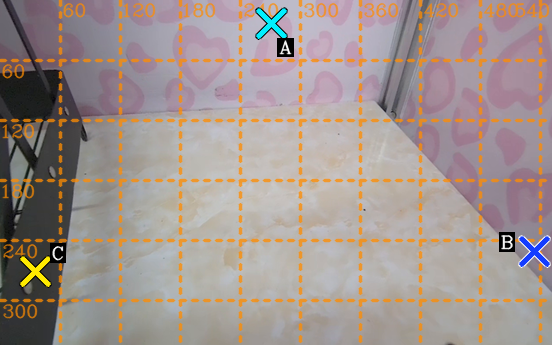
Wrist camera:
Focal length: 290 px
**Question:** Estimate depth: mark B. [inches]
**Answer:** around 11.3 in

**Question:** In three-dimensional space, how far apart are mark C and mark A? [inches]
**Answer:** around 14.4 in

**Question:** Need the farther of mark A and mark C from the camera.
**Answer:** mark A

